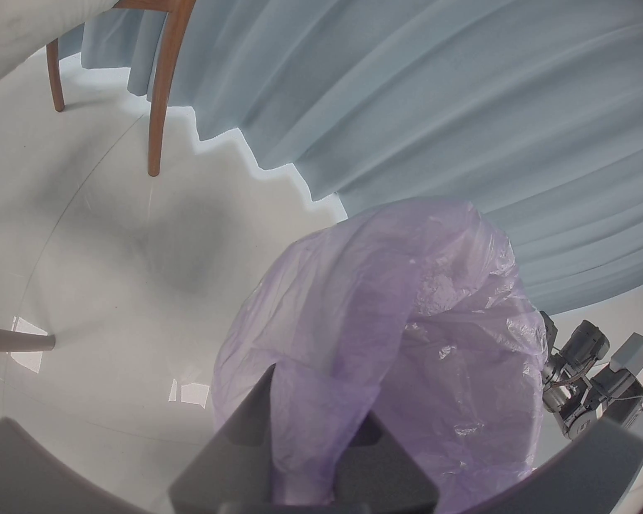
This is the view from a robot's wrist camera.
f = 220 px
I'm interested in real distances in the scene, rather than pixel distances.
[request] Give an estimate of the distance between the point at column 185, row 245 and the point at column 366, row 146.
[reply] Best guess: 0.489 m.
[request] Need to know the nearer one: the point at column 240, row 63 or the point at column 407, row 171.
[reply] Looks like the point at column 240, row 63.
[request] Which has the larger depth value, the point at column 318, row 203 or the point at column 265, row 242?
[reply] That would be the point at column 318, row 203.
